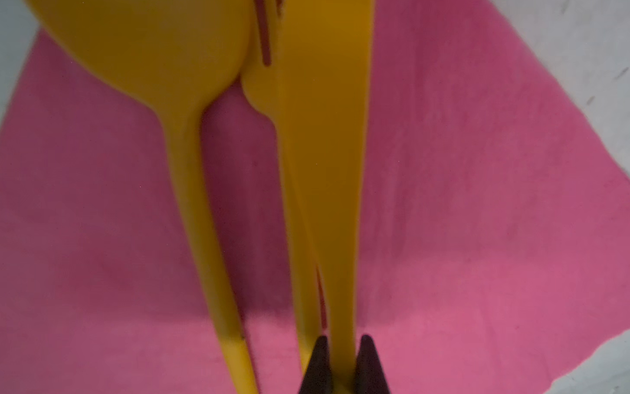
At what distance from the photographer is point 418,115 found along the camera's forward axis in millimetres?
75

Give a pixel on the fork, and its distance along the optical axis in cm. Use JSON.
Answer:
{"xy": [261, 84], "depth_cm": 7.0}

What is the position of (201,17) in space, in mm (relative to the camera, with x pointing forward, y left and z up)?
(59, 22, 33)

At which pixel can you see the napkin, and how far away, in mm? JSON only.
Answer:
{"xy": [500, 247], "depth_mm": 92}

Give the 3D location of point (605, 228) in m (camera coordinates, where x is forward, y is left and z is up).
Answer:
(0.088, -0.098, -0.010)

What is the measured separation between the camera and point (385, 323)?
0.107 meters

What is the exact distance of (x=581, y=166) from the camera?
0.080 m

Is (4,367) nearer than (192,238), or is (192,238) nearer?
(192,238)

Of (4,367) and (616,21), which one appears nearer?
(616,21)

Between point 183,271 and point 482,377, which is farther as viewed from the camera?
point 482,377

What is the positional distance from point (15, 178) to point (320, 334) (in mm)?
93

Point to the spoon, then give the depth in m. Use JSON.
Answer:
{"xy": [130, 12], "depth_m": 0.060}

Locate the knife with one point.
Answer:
[324, 111]

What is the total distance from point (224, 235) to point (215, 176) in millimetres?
18

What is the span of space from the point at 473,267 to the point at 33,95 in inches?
5.12

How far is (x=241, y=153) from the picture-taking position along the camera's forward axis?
0.081m

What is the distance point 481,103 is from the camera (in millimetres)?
73

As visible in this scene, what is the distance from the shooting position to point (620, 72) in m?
0.072

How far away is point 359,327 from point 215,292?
5.1 cm

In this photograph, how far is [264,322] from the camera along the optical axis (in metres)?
0.105

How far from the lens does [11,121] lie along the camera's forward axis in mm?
79
